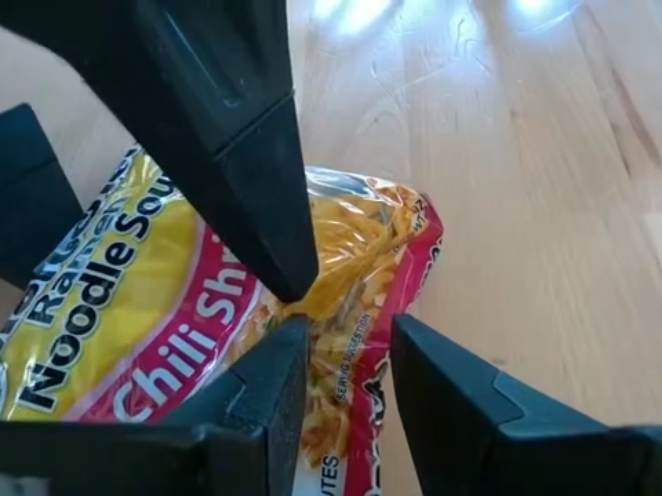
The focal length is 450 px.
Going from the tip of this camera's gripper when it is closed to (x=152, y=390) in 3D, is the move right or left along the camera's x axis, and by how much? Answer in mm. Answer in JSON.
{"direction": "left", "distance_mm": 40}

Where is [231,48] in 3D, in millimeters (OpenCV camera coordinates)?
(-14, -28, 63)

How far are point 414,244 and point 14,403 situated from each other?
0.099 m

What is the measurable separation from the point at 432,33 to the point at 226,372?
20.6cm

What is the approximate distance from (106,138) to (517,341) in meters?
0.166

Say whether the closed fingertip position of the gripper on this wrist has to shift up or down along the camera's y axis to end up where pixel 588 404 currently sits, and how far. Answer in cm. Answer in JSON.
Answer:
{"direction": "down", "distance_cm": 2.8}

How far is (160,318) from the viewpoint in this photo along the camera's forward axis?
9.6 cm

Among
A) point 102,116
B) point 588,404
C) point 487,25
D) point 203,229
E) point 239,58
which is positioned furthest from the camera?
point 487,25

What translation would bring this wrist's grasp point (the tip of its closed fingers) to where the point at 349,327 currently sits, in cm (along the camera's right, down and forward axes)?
(0.1, -0.1, 0.0)

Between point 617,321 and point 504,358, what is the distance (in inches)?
1.78

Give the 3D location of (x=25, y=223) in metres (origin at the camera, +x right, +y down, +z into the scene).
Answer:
(-0.085, -0.007, 0.118)

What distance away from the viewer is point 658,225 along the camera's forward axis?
180mm

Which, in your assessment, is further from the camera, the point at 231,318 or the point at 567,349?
the point at 567,349

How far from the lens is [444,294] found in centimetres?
15.4

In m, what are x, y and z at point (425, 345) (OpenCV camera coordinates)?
(0.018, 0.019, 0.087)

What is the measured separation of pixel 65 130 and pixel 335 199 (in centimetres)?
11.9

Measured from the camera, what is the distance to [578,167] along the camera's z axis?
0.623 ft

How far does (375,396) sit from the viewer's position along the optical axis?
106 millimetres

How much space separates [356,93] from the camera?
0.196 meters

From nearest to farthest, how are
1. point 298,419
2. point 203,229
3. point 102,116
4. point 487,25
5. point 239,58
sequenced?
point 239,58 < point 298,419 < point 203,229 < point 102,116 < point 487,25

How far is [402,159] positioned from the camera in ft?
0.593

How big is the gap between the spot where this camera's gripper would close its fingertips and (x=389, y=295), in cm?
1.5

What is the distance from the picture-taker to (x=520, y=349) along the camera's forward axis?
0.147 meters

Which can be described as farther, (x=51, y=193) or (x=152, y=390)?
(x=51, y=193)

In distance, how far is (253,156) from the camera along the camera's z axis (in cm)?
7.2

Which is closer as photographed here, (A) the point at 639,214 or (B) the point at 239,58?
(B) the point at 239,58
